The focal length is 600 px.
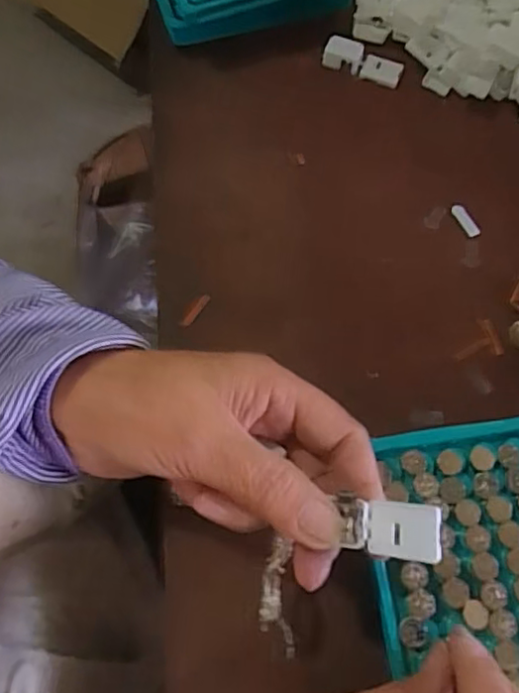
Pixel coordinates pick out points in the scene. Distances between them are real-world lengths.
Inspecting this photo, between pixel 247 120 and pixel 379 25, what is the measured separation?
0.12 meters

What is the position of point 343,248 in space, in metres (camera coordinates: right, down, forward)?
(0.051, -0.060, 0.361)

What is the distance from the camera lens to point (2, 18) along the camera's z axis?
1.49m

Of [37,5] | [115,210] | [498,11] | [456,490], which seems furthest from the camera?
[37,5]

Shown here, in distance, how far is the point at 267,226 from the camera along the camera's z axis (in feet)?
1.21

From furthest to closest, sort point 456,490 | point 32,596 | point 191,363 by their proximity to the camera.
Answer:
point 32,596
point 456,490
point 191,363

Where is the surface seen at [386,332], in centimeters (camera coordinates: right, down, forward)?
(7.4, -0.9, 34.4)

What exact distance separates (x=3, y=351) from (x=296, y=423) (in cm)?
12.6

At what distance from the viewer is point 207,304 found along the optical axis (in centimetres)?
35.1

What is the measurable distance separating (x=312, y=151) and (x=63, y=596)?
0.30 m

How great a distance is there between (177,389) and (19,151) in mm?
1451

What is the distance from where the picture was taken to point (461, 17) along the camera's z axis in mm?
388

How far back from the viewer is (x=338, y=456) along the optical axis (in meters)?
0.25

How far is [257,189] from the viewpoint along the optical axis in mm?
380

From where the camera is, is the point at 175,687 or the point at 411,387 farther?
the point at 411,387

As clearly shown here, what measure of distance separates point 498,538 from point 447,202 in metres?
0.21

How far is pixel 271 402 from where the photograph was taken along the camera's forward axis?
0.25 metres

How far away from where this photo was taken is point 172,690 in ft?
0.96

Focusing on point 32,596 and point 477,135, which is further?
point 477,135

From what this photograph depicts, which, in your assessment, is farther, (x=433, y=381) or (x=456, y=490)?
(x=433, y=381)

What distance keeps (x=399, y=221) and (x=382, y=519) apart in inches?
8.00

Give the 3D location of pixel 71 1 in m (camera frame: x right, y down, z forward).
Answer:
(-0.437, -0.807, 1.373)

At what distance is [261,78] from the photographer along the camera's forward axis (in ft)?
1.37
